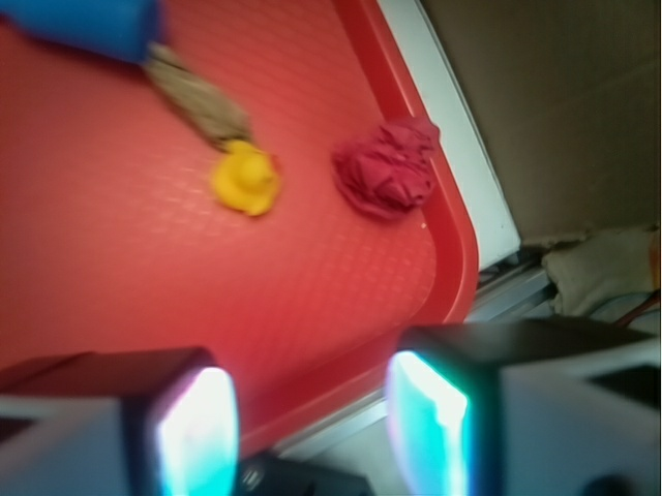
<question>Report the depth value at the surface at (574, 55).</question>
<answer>14.4 cm</answer>
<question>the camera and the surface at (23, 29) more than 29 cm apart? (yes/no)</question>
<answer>No</answer>
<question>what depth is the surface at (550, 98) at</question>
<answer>16.4 cm</answer>
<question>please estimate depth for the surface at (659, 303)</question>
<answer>19.5 cm</answer>
